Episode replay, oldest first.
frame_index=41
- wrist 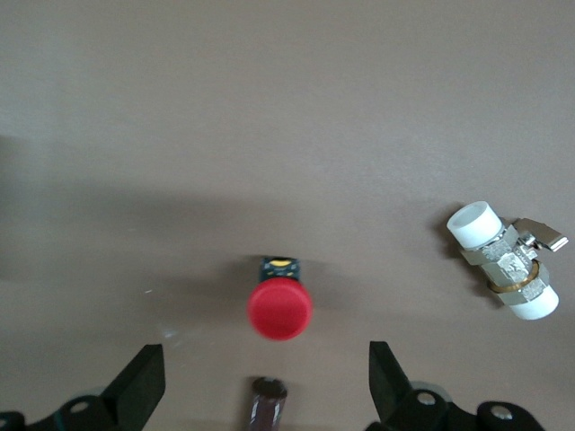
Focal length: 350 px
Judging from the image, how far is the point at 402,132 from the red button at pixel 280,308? roughly 16.7 centimetres
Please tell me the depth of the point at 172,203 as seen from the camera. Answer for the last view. I'd say 27.1 centimetres.
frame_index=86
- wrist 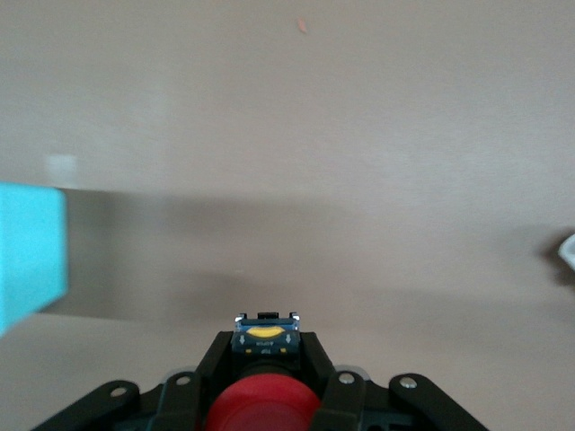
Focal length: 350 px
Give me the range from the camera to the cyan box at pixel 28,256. 25.7 centimetres.
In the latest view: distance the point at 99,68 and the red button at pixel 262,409 29.1 centimetres
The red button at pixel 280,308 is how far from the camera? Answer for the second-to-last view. Roughly 20.6 centimetres.
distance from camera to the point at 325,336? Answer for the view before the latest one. 28.7 centimetres from the camera.
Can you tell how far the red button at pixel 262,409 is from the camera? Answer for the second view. Maybe 10.5 centimetres.
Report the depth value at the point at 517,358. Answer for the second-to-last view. I'd estimate 29.7 centimetres.
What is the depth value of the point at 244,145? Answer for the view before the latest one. Around 26.9 centimetres.
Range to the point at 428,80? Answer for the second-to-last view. 27.0 centimetres, roughly.
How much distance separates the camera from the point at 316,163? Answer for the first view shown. The point at 316,163 sits about 27.3 centimetres away.
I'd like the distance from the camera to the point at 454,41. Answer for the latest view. Approximately 25.8 centimetres.
